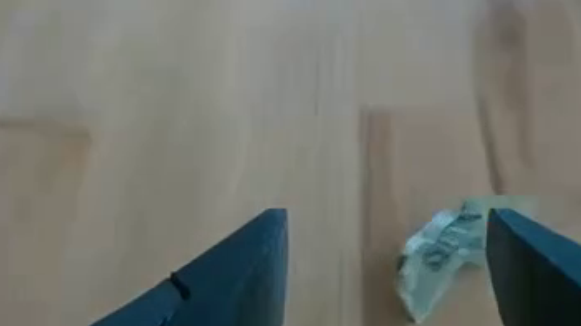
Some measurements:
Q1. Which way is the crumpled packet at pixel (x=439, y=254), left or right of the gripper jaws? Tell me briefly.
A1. Looks like right.

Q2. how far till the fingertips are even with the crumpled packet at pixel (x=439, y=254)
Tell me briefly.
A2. That'd be 1.6in.

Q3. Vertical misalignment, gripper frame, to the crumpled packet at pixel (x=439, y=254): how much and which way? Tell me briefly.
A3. Around 1.2in down, I think.

